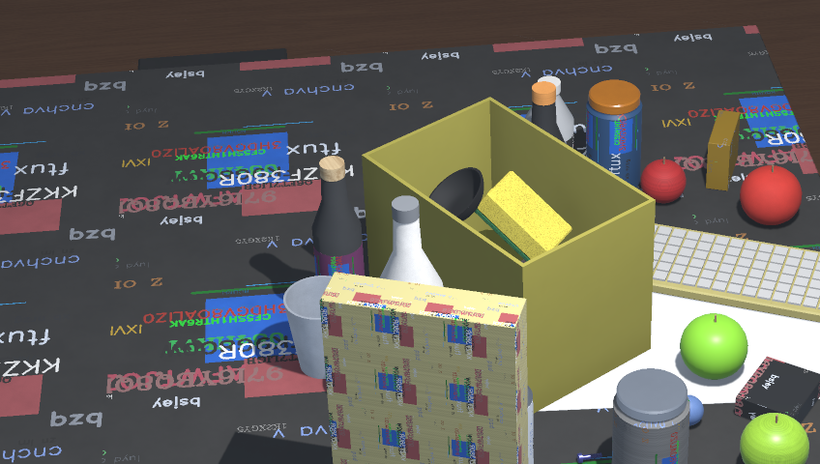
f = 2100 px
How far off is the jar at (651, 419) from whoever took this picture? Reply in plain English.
Around 2.27 metres.
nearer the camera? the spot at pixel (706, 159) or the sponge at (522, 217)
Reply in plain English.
The sponge at (522, 217), it seems.
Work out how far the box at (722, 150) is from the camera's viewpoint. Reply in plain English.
Estimated at 2.78 metres.
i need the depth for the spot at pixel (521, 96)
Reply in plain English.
I'd estimate 3.04 metres.
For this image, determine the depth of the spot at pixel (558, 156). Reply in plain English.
2.54 metres, roughly.
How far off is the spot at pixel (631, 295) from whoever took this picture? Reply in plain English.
Close to 2.48 metres.
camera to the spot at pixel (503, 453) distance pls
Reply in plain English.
It's roughly 2.24 metres from the lens.
